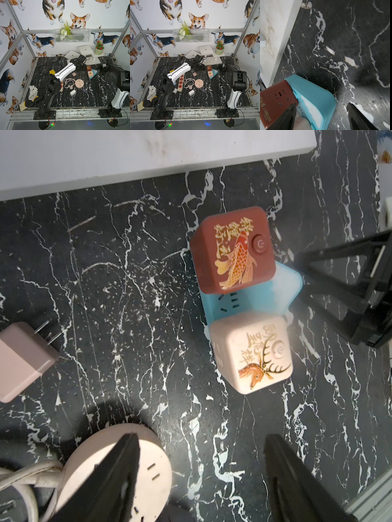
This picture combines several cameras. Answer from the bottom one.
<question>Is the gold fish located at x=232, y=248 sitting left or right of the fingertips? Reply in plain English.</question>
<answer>From what I can see, right.</answer>
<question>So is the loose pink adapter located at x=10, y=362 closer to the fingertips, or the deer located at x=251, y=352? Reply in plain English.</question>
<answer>My pick is the deer.</answer>
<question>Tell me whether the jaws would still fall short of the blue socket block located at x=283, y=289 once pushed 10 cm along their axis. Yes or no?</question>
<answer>Yes</answer>
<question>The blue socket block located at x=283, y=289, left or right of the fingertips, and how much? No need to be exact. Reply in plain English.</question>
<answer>Estimate: 9 cm to the right.</answer>
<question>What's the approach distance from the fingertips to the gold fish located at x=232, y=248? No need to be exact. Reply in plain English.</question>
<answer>It's 11 cm.</answer>
